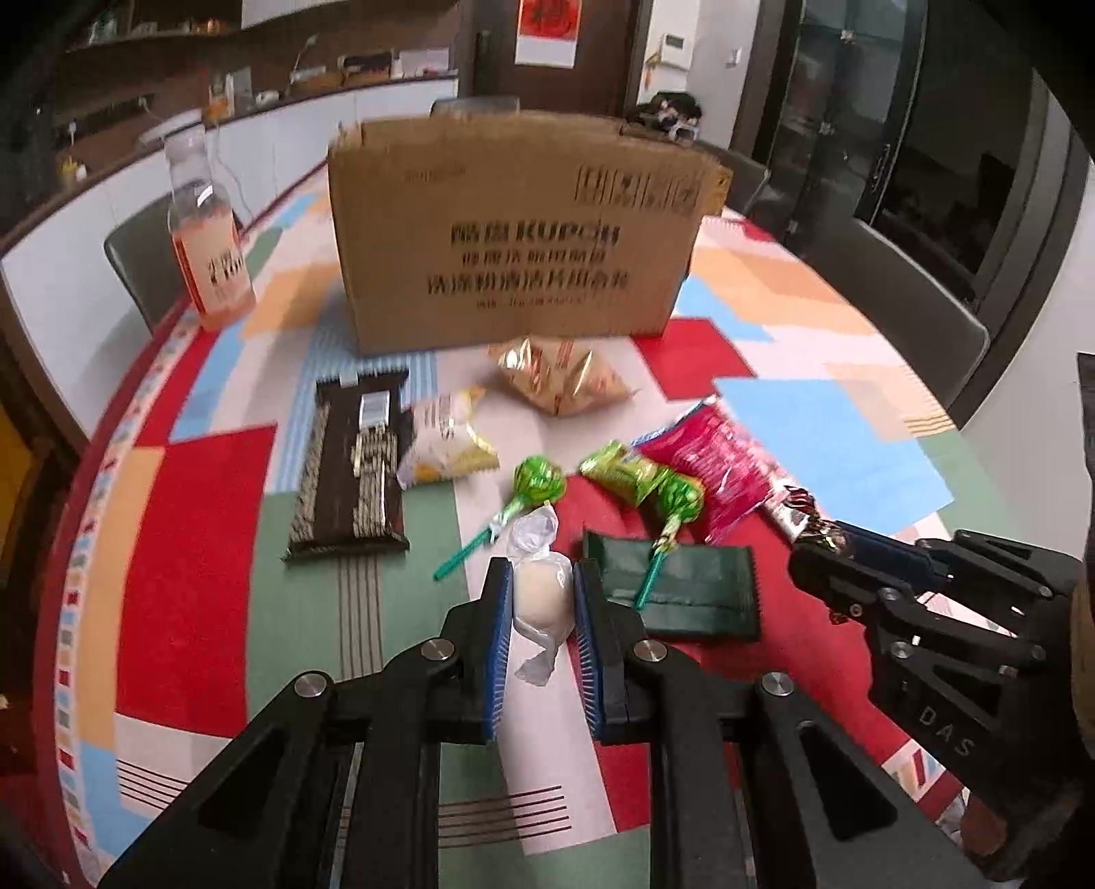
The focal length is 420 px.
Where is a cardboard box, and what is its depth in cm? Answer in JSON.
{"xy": [492, 226], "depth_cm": 21.4}
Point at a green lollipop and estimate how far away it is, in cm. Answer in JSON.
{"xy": [538, 479], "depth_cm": 19.7}
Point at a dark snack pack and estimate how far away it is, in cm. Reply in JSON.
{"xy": [351, 495], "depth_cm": 18.8}
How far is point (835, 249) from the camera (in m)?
0.545
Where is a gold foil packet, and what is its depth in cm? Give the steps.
Position in the image: (564, 377)
Opposite edges: (550, 338), (571, 414)
Size in pixels = √((571 - 550)² + (414 - 338)²) = 79 px
True size ≈ 4.6 cm
Depth = focal length · true size / size in pixels = 420 · 4.6 / 79 = 24.5 cm
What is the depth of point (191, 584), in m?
0.159
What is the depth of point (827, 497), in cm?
23.2
